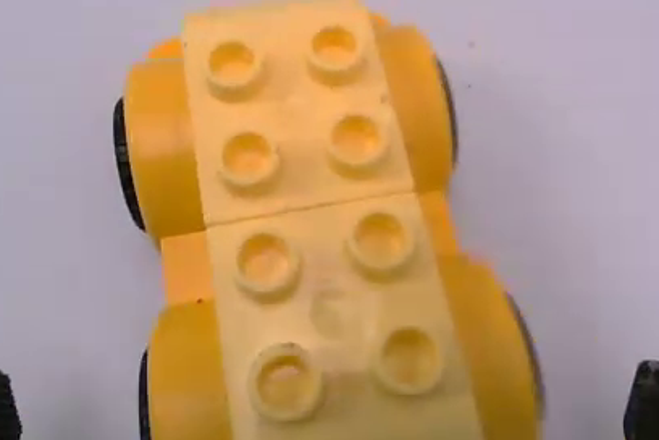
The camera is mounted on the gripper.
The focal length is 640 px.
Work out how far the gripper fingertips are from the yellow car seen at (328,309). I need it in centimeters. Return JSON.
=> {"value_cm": 2}
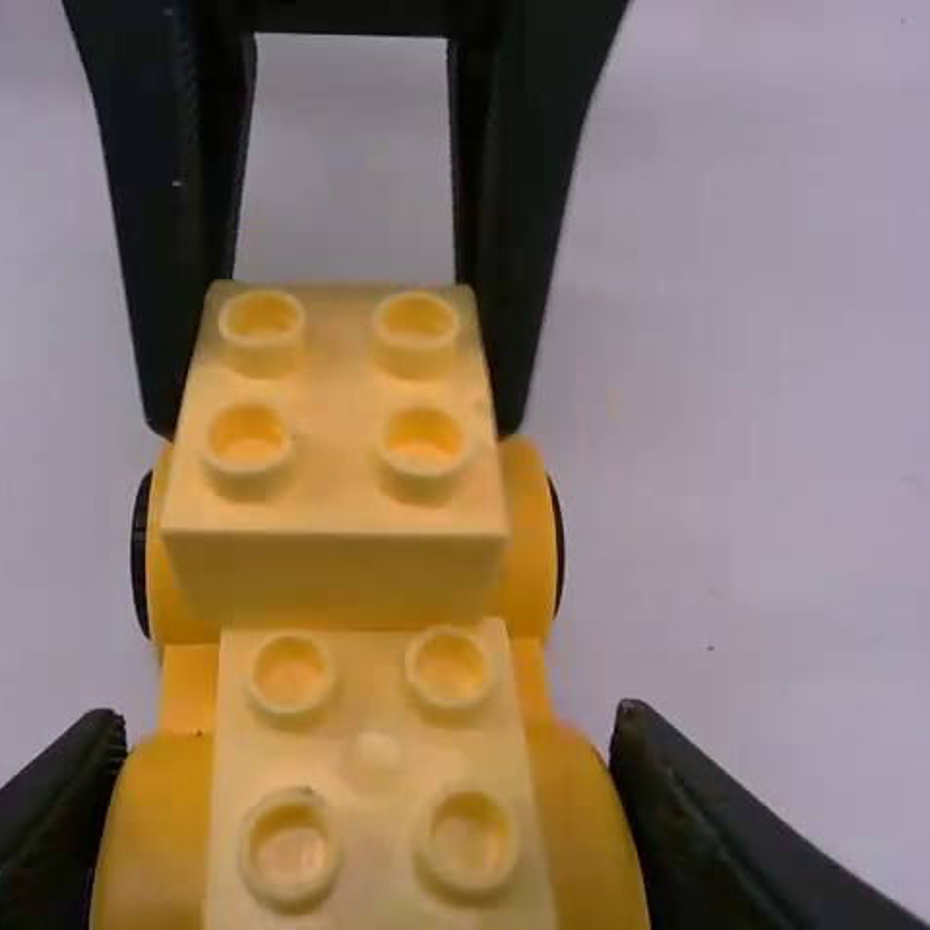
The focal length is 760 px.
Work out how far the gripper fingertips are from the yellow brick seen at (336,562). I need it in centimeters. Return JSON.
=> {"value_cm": 3}
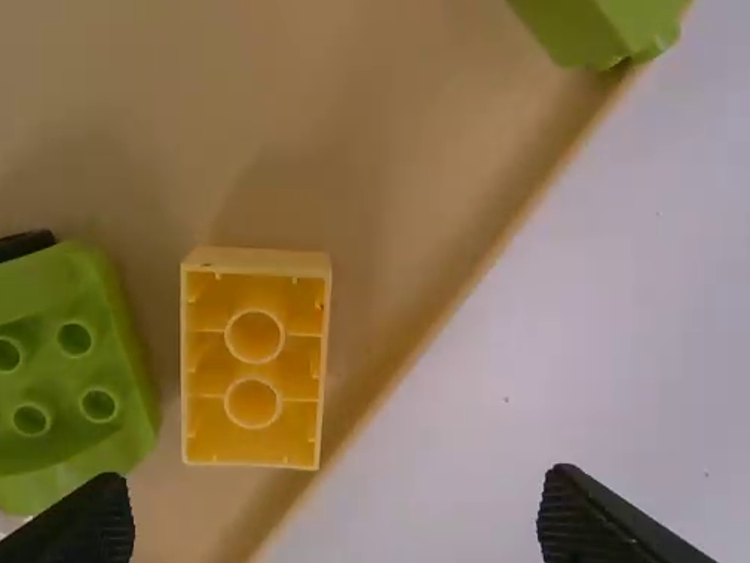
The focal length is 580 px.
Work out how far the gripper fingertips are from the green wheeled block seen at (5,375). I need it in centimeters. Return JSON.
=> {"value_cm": 8}
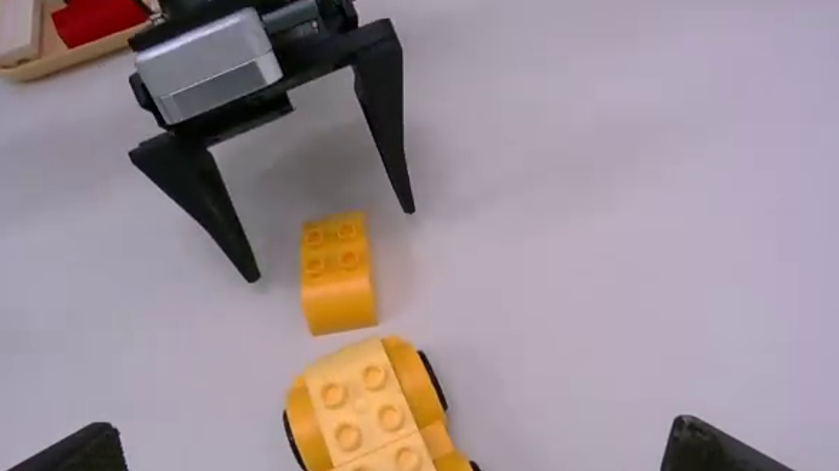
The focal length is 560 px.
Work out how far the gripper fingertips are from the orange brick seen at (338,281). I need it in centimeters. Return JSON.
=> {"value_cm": 16}
